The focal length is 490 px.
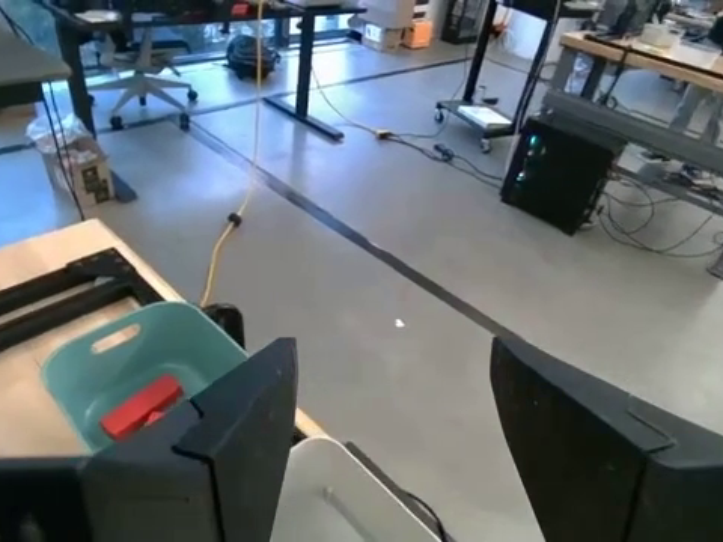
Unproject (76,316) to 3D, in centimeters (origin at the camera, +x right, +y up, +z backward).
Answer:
(-33.3, -5.3, -56.1)

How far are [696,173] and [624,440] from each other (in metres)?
3.229

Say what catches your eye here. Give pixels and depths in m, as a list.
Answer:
- red block (142, 407): 0.465 m

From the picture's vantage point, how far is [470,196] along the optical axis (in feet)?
9.261

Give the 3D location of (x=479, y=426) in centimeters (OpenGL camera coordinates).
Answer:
(37.9, -50.0, -157.1)

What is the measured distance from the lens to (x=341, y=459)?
0.395 meters

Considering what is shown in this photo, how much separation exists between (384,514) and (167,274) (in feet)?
5.772

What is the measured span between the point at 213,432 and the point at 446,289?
2.086 metres

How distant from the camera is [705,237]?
275.2cm

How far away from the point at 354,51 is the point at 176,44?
2.264 metres

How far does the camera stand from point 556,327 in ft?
6.600

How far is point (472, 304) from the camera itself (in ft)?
6.738

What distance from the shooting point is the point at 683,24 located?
2.887 meters

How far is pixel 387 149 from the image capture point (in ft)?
10.452

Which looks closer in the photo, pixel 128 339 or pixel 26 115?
pixel 128 339

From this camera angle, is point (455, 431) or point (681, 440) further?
point (455, 431)

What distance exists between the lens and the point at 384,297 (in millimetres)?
2014

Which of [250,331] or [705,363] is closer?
[250,331]
